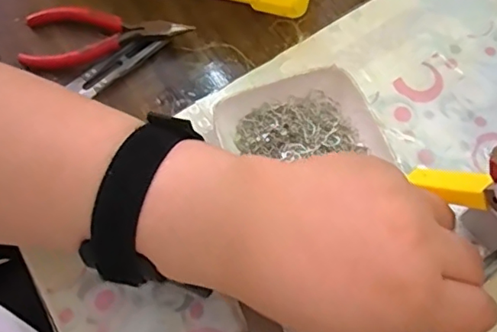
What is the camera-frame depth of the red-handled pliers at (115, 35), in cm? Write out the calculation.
Edges: (21, 66), (190, 27)
Actual size across the view ≈ 12.5 cm
Apparent size = sqrt((190 - 21)^2 + (66 - 27)^2) = 173 px
Focal length ≈ 550 px
Distance = focal length * actual size / apparent size = 550 * 12.5 / 173 = 39.7 cm
